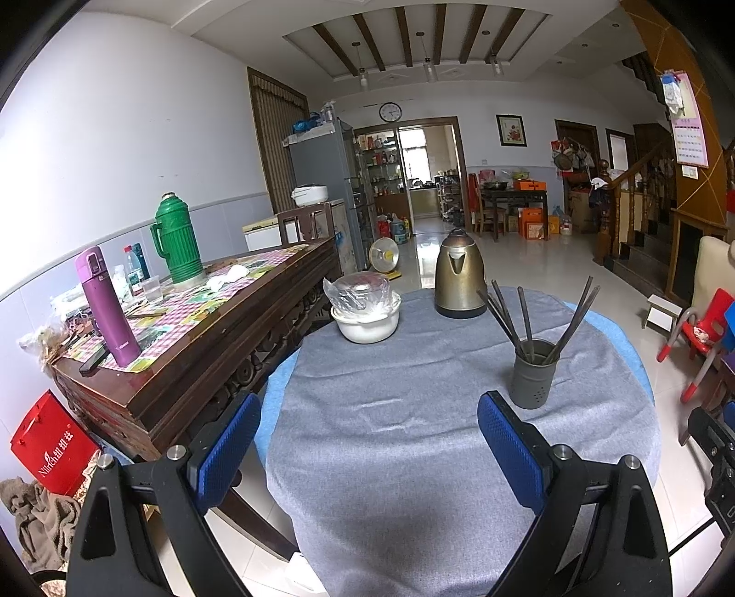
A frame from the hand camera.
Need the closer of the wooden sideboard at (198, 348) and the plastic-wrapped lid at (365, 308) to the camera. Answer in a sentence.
Between the wooden sideboard at (198, 348) and the plastic-wrapped lid at (365, 308), the one closer to the camera is the wooden sideboard.
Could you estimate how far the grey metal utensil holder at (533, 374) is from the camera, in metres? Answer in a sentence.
The range from the camera to the grey metal utensil holder at (533, 374) is 0.376 metres.
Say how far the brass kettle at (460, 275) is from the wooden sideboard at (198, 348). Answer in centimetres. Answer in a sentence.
From the brass kettle at (460, 275) to the wooden sideboard at (198, 348) it is 61.2 centimetres.
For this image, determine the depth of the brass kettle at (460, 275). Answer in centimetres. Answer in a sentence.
The depth of the brass kettle at (460, 275) is 68.6 centimetres.
